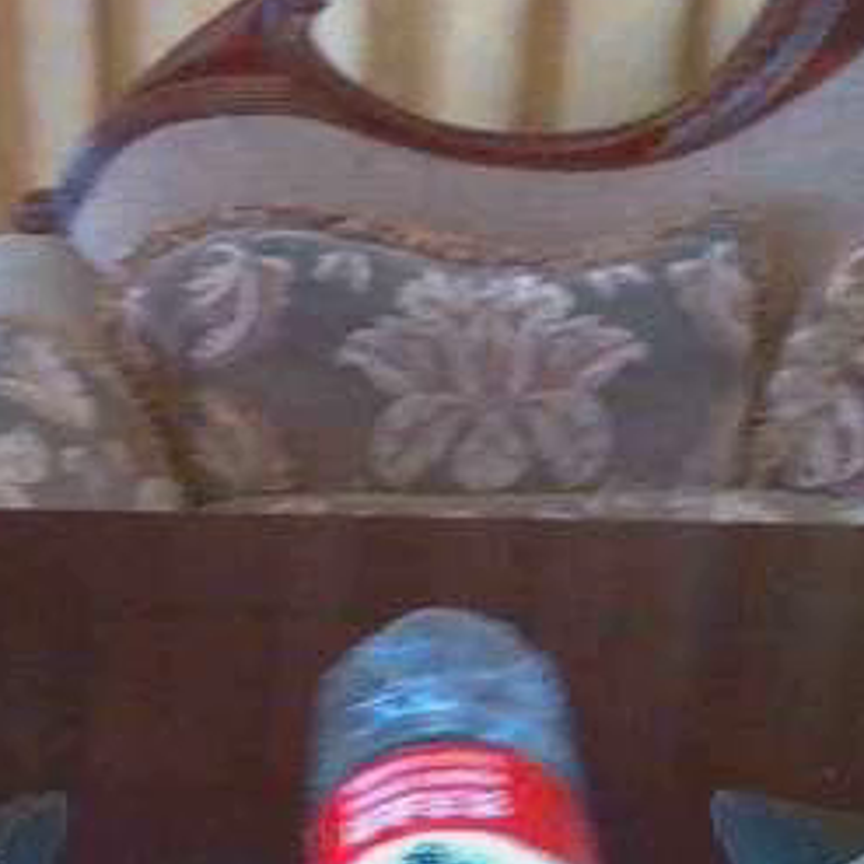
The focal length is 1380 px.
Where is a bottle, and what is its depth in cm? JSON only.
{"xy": [445, 830], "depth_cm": 29.4}
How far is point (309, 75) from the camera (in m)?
1.604
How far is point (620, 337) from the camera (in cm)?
146.4
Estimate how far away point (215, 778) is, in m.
0.401
